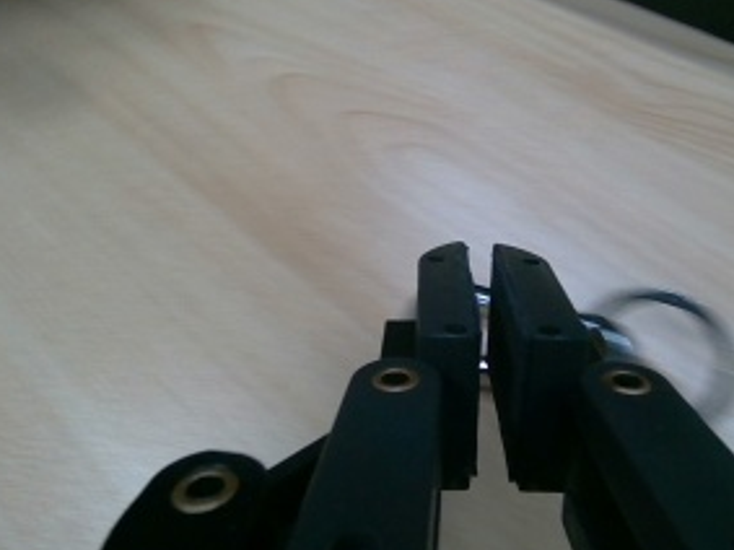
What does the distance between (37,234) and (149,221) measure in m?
0.03

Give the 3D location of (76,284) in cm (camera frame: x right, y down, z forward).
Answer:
(-7.5, 0.2, 15.6)

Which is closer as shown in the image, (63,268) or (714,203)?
(714,203)

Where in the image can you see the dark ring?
[673, 338]

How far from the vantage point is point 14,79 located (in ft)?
0.68

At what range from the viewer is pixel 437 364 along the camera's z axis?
77mm

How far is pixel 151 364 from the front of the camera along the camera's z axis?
0.456 ft

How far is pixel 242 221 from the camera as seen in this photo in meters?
0.16

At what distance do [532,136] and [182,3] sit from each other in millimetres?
141

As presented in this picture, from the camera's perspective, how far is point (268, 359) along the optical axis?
0.440 ft

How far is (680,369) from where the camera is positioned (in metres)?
0.11

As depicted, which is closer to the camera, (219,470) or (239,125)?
(219,470)

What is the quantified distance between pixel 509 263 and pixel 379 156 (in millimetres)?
76

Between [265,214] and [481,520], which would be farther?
[265,214]

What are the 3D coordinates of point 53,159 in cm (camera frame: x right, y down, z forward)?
(-9.4, -3.5, 18.2)

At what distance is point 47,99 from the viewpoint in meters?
0.20

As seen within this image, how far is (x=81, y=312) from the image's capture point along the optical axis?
0.15 meters

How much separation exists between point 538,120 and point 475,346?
0.334ft
